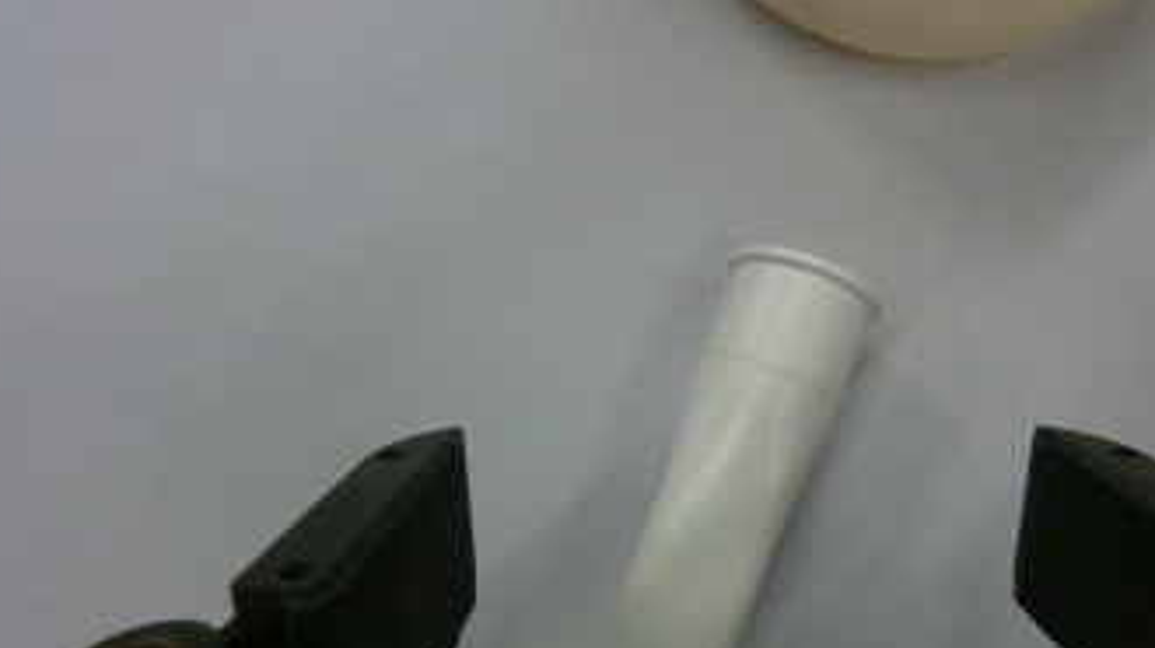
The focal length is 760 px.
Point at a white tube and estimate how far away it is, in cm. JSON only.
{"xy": [715, 523], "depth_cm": 11.5}
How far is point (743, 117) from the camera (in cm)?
14.9
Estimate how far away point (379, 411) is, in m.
0.14
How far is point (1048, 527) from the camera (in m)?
0.09
